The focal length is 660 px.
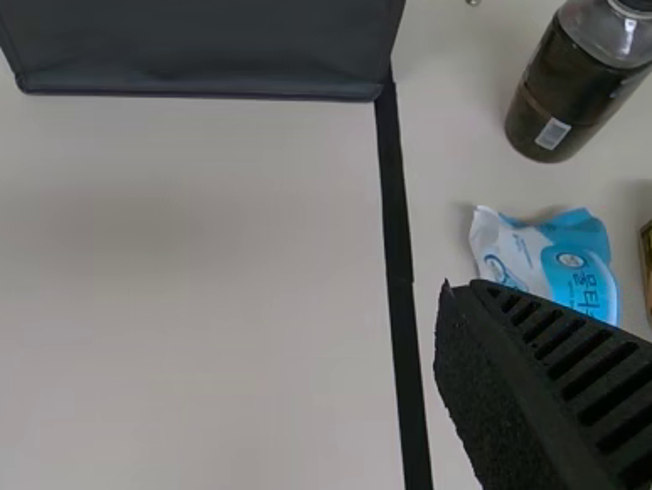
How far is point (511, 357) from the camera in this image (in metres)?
0.092

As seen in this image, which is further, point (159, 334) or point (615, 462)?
point (159, 334)

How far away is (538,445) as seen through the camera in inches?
3.11

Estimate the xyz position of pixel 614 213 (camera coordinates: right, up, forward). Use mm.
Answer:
(222, 25, 538)

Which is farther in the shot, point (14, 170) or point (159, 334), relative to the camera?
point (14, 170)

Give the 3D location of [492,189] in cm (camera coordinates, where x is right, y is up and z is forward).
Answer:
(12.9, 4.3, 53.4)

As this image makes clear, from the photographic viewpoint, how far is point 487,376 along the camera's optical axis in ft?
0.310

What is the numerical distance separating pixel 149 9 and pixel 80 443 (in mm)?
299

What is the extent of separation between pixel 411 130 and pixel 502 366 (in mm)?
475

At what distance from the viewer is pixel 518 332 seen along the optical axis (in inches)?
3.86

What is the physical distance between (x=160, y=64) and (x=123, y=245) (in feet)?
0.485

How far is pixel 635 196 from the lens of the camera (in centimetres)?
54.8

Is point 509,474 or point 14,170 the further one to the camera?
point 14,170

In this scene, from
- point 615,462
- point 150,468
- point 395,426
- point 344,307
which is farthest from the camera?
point 344,307

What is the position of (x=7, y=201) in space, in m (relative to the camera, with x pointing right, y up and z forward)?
(-0.240, 0.033, 0.478)

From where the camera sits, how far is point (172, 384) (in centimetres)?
43.3

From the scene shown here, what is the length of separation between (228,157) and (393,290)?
16.5 centimetres

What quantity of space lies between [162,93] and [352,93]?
0.512 feet

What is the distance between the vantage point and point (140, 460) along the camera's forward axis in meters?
0.408

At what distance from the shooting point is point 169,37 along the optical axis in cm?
48.4

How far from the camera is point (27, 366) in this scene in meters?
0.425

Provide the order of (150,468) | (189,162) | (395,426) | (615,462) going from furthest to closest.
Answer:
(189,162) → (395,426) → (150,468) → (615,462)

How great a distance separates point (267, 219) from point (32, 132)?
202mm
